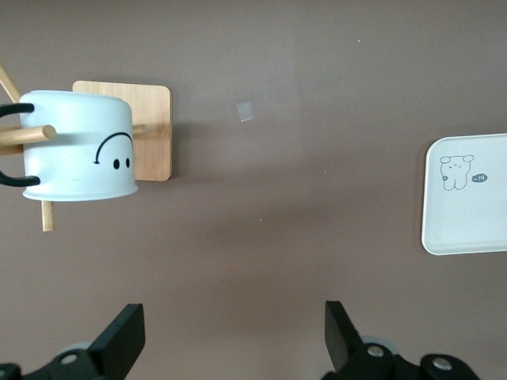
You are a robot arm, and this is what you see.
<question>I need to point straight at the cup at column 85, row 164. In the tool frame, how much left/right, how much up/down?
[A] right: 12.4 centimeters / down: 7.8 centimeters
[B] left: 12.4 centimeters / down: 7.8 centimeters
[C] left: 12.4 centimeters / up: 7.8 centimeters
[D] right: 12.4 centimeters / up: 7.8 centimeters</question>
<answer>C</answer>
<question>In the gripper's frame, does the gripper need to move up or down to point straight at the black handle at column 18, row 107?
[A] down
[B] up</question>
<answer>B</answer>
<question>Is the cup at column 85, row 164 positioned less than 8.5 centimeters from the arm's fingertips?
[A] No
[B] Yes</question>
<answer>A</answer>
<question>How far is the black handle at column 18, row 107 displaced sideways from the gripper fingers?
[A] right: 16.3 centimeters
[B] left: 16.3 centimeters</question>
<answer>B</answer>
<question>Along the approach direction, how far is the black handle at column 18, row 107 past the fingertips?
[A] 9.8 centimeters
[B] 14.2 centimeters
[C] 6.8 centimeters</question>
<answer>C</answer>
